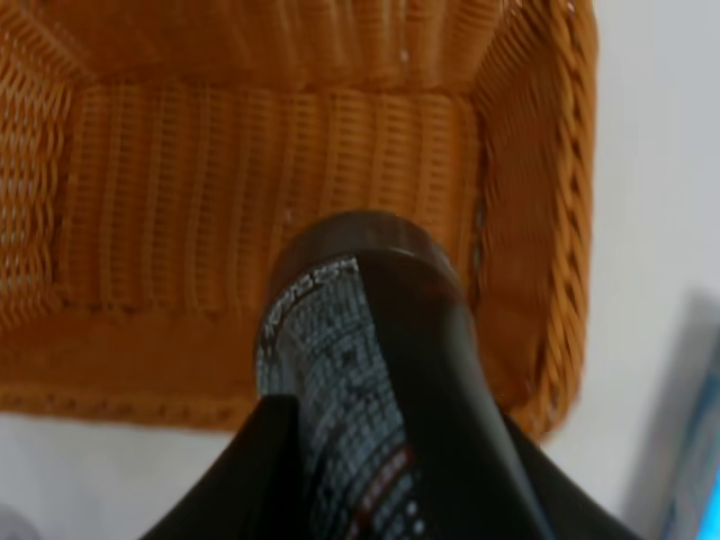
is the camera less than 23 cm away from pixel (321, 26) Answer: no
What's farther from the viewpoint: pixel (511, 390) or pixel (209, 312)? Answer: pixel (209, 312)
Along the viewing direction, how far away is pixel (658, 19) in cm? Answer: 32.0 cm
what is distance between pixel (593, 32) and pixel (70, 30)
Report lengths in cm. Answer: 23.2 cm
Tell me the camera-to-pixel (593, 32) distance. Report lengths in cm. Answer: 24.9 cm
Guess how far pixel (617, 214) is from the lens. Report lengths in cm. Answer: 31.9 cm
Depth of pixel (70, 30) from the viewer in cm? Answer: 32.0 cm
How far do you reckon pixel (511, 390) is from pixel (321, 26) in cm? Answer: 17.5 cm
